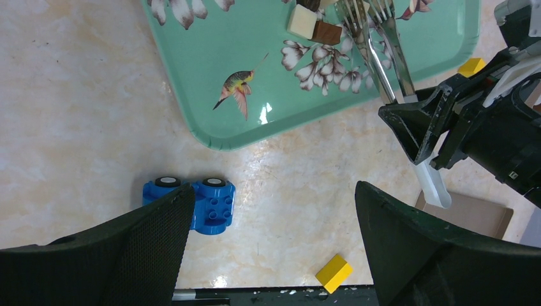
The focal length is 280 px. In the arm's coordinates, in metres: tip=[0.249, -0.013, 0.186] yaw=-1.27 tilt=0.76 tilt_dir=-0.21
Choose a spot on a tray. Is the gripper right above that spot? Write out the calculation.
Tray: at (215, 44)
Where the gripper would land: (212, 141)
Gap right in the picture ≈ 0.008 m
Gap up in the picture ≈ 0.097 m
Picture right, in the arm's axes = (cos(yaw), sin(yaw)) = (cos(-1.27), sin(-1.27)) = (0.296, -0.955)
Picture up, in the arm's axes = (-sin(yaw), cos(yaw)) = (0.955, 0.296)
Move = gap right * picture right + gap up * picture up = 0.008 * (0.296, -0.955) + 0.097 * (0.955, 0.296) = (0.095, 0.021) m
New position = tip + move = (0.249, -0.013) + (0.095, 0.021) = (0.344, 0.008) m
Distance to move = sqrt(0.095^2 + 0.021^2) = 0.097 m
Lined up (within 0.02 m)? 0.097 >= 0.02, so no
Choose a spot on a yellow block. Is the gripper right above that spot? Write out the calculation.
Yellow block: at (337, 270)
Where the gripper would land: (212, 141)
Gap right in the picture ≈ 0.176 m
Gap up in the picture ≈ -0.211 m
Picture right, in the arm's axes = (cos(yaw), sin(yaw)) = (cos(-1.27), sin(-1.27)) = (0.296, -0.955)
Picture up, in the arm's axes = (-sin(yaw), cos(yaw)) = (0.955, 0.296)
Move = gap right * picture right + gap up * picture up = 0.176 * (0.296, -0.955) + (-0.211) * (0.955, 0.296) = (-0.149, -0.231) m
New position = tip + move = (0.249, -0.013) + (-0.149, -0.231) = (0.100, -0.244) m
Distance to move = sqrt((-0.149)^2 + (-0.231)^2) = 0.275 m
Lined up (within 0.02 m)? 0.275 >= 0.02, so no
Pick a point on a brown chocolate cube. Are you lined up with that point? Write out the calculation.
Brown chocolate cube: at (327, 32)
Where the gripper would land: (212, 141)
Gap right in the picture ≈ 0.131 m
Gap up in the picture ≈ 0.115 m
Picture right, in the arm's axes = (cos(yaw), sin(yaw)) = (cos(-1.27), sin(-1.27)) = (0.296, -0.955)
Picture up, in the arm's axes = (-sin(yaw), cos(yaw)) = (0.955, 0.296)
Move = gap right * picture right + gap up * picture up = 0.131 * (0.296, -0.955) + 0.115 * (0.955, 0.296) = (0.149, -0.091) m
New position = tip + move = (0.249, -0.013) + (0.149, -0.091) = (0.398, -0.104) m
Distance to move = sqrt(0.149^2 + (-0.091)^2) = 0.175 m
Lined up (within 0.02 m)? 0.175 >= 0.02, so no
